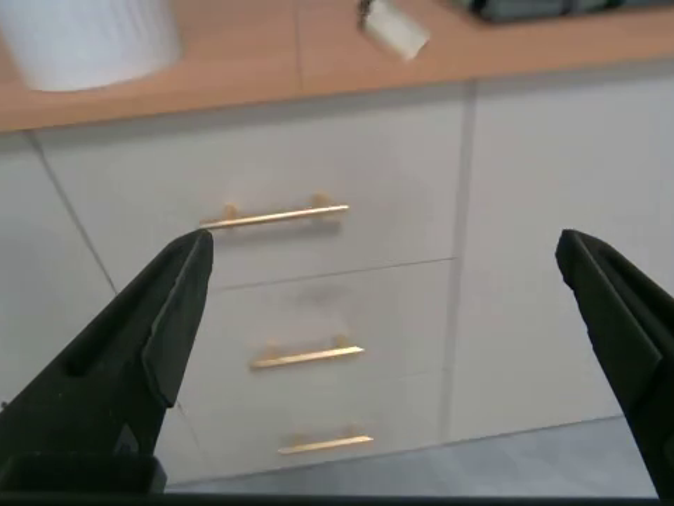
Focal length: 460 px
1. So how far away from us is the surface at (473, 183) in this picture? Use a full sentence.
The camera sees the surface at (473, 183) at a depth of 42.1 centimetres.
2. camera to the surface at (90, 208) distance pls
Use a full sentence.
The photo places the surface at (90, 208) at a depth of 40.8 centimetres.
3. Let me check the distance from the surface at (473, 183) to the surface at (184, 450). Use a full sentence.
The distance from the surface at (473, 183) to the surface at (184, 450) is 56.4 centimetres.
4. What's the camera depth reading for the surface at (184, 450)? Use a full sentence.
The surface at (184, 450) appears at a camera distance of 67.7 centimetres.
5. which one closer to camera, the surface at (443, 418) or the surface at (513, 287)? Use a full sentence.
Between the surface at (513, 287) and the surface at (443, 418), the nearer to the camera turns out to be the surface at (513, 287).
